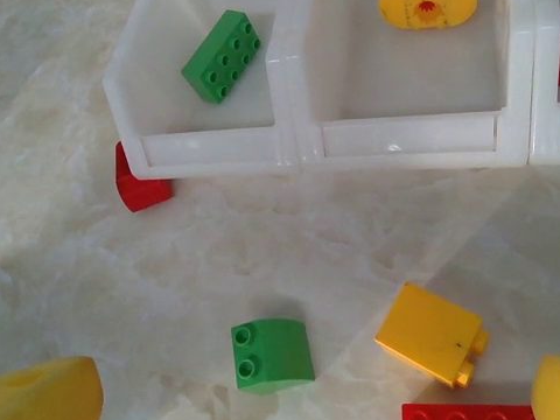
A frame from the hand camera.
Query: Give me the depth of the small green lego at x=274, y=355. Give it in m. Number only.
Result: 0.228
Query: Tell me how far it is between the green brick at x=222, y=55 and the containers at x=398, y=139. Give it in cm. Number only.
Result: 15.9
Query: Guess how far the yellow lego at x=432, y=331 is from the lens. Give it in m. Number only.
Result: 0.199
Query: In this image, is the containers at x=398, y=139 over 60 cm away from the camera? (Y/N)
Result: N
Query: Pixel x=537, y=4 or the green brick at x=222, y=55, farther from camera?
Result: green brick at x=222, y=55
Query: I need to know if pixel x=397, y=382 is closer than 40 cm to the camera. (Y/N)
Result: Y
